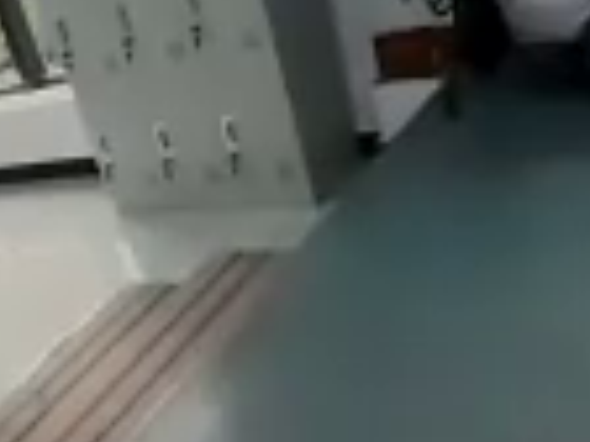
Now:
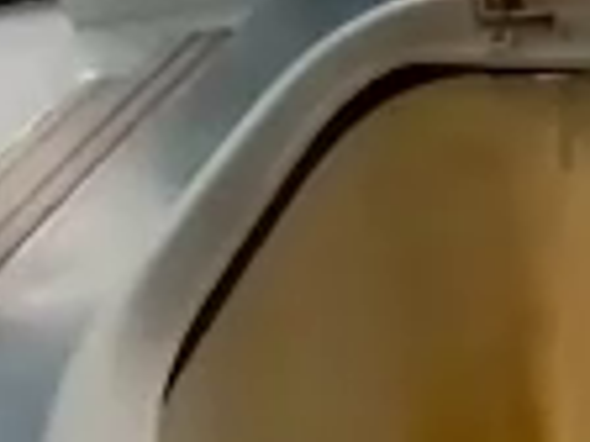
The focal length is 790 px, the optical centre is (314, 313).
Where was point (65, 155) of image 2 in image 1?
[106, 353]
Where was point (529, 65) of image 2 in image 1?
moved
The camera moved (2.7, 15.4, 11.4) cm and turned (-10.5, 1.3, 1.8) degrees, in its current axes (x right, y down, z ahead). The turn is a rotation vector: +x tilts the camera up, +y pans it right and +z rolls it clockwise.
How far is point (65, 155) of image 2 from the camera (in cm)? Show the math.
In image 1: (106, 353)
Lens distortion: too large to triangulate
Estimated depth ≈ 151.4 cm
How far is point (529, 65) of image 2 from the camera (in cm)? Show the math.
In image 1: it moved, so can't triangulate
Estimated depth ≈ 30.1 cm
